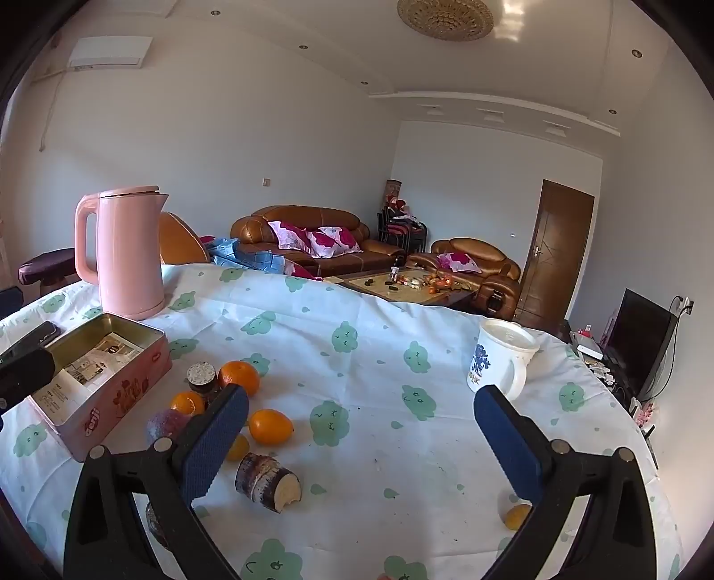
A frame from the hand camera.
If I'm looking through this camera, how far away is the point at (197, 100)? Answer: 1.65 m
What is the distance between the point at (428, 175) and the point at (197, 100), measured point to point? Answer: 3.63 m
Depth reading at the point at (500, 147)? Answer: 3.36 m
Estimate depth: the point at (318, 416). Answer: 0.28 m
